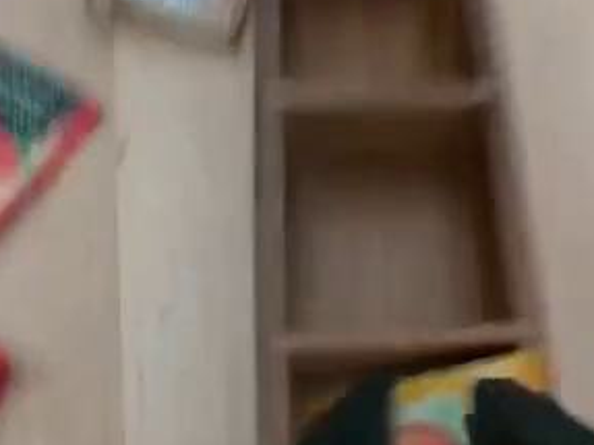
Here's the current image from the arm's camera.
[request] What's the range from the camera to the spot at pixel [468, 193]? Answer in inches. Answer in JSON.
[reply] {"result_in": 9.1}
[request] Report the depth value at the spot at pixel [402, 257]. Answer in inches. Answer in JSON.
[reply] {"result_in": 9.1}
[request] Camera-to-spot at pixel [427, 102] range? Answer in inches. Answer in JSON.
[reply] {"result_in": 8.0}
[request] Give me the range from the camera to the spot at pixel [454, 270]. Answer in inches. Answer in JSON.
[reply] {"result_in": 9.0}
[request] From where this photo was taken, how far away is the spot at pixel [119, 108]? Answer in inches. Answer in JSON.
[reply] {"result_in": 10.3}
